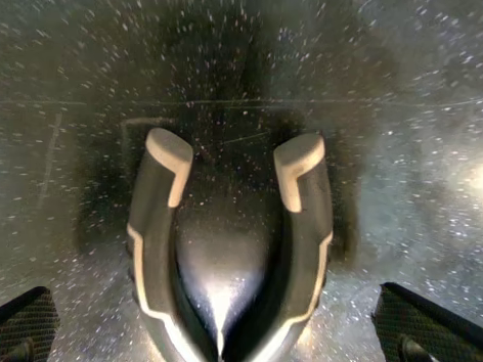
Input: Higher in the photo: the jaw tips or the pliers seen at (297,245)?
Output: the pliers seen at (297,245)
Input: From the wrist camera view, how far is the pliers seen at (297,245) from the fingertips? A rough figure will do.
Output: approx. 0.03 m
